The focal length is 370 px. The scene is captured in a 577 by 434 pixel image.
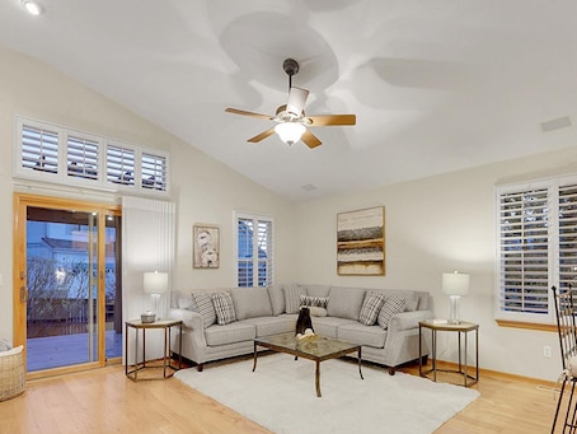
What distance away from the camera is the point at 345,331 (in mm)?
4728

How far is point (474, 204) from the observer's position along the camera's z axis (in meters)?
4.52

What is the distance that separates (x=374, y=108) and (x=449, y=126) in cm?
81

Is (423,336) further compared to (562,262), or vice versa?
(423,336)

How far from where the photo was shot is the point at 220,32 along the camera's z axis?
3.42 m

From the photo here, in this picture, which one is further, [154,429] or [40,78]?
[40,78]

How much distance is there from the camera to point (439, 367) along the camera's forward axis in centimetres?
455

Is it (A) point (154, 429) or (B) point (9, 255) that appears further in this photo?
(B) point (9, 255)

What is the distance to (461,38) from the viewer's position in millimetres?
2888

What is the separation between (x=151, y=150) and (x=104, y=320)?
2344 millimetres

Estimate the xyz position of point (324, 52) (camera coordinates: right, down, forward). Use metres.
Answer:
(0.32, -1.40, 3.36)

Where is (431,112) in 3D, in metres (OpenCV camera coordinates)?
(1.45, -1.04, 3.84)

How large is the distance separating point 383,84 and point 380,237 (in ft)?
8.16

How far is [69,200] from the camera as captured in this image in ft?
15.2

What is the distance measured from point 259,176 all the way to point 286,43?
9.95ft

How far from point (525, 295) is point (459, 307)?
79cm

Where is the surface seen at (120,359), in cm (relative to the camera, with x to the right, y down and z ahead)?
(-219, 187, 483)

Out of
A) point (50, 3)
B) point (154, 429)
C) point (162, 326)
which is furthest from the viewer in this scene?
point (162, 326)

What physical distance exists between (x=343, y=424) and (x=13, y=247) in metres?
3.95

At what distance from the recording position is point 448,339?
4.60 m

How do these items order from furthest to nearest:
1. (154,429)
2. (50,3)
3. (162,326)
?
(162,326)
(50,3)
(154,429)

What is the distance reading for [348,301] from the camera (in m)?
5.39

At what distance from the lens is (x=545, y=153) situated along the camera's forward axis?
4.01 m
